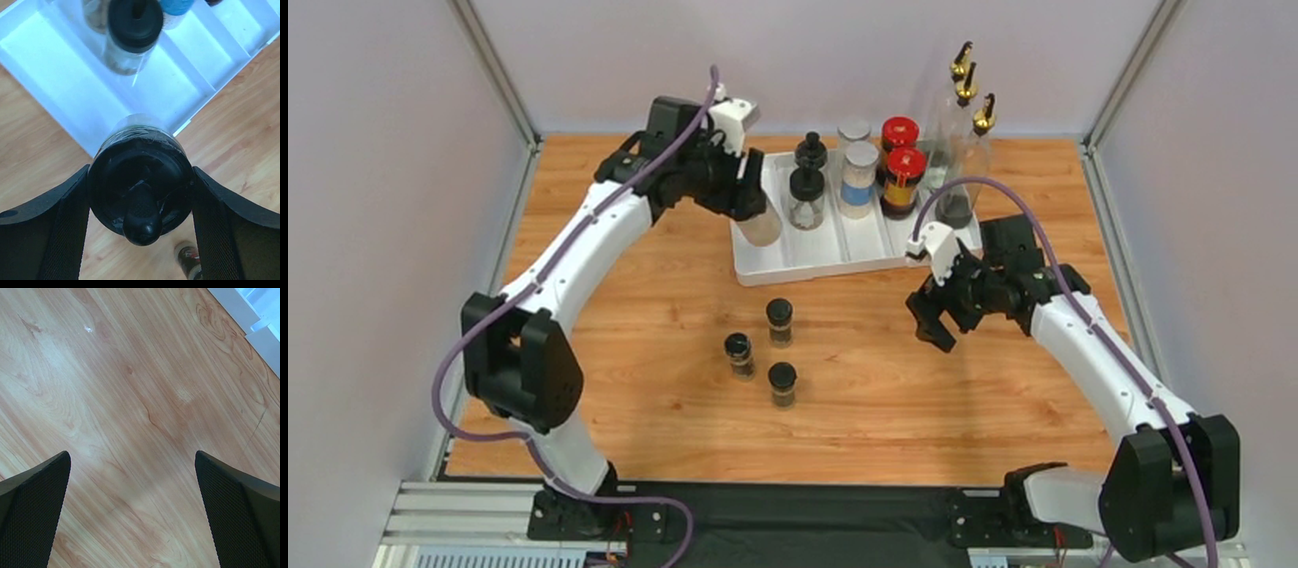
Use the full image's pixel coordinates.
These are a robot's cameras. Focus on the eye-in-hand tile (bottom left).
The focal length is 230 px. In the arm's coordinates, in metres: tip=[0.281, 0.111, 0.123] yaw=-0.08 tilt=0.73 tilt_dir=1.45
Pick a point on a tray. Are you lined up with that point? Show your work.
Tray: at (276, 347)
Spot straight below the gripper: (130, 432)
Error right in the picture ≈ 0.136 m
Error up in the picture ≈ 0.086 m
Picture right, in the arm's axes = (cos(yaw), sin(yaw)) = (cos(-0.08), sin(-0.08)) = (0.997, -0.080)
Picture up, in the arm's axes = (-sin(yaw), cos(yaw)) = (0.080, 0.997)
Move = error right × picture right + error up × picture up = 0.136 × (0.997, -0.080) + 0.086 × (0.080, 0.997) = (0.142, 0.075) m
Goal = tip + move = (0.281, 0.111) + (0.142, 0.075) = (0.423, 0.186) m
Distance to move = √(0.142² + 0.075²) = 0.161 m
Lined up (within 0.02 m)? 0.161 ≥ 0.02, so no
